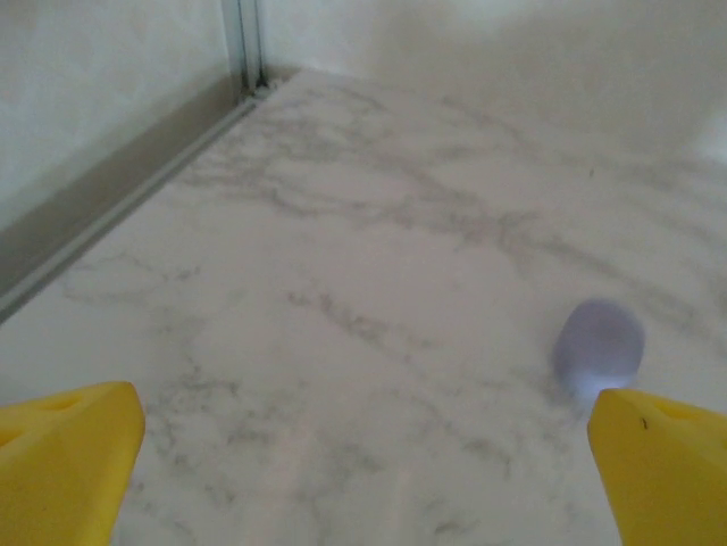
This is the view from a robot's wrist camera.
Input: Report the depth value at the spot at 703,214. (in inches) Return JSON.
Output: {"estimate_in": 14.7}
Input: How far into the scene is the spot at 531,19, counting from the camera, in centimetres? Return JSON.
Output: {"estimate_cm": 41.8}
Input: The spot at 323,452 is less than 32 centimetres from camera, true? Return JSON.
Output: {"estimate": true}
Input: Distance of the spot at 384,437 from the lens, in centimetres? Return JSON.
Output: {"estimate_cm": 22.2}
